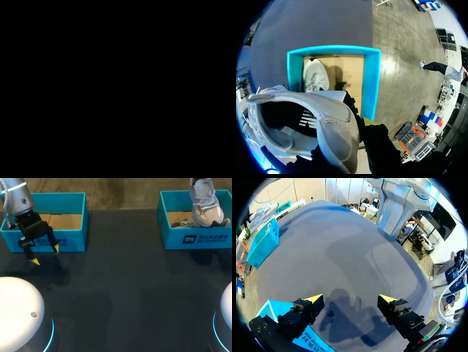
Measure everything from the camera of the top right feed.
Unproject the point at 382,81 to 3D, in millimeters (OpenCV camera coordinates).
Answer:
(559, -100, 1347)

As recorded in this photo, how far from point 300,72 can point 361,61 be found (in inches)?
11.15

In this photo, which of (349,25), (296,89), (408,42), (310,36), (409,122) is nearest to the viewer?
(296,89)

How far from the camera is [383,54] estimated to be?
1185 millimetres

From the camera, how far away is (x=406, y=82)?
1.520 metres

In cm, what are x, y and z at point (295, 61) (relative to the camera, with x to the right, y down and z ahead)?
(-20.1, -9.1, 20.9)

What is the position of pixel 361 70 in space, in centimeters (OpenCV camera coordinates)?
(4.4, -8.1, 36.9)

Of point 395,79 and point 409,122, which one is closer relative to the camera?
point 395,79

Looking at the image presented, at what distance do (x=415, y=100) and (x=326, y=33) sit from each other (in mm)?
2788

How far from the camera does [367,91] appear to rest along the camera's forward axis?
0.335 metres

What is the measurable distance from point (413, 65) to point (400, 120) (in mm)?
1708

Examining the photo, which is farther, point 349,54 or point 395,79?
point 395,79

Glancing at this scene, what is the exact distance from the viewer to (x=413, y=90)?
1.695m

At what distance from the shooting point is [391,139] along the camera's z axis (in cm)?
232.1

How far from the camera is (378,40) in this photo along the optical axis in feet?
3.566

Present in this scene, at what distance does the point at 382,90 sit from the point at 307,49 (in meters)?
1.434

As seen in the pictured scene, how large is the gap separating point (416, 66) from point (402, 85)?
2.488 ft

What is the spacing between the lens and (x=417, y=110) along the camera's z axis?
2183mm

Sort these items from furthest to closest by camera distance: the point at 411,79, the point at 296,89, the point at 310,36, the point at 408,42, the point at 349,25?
the point at 411,79
the point at 408,42
the point at 349,25
the point at 310,36
the point at 296,89

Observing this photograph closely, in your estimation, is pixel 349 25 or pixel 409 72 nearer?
pixel 349 25

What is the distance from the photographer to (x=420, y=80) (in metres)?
1.677

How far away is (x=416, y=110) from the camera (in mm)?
2151

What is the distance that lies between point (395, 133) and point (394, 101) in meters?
1.711
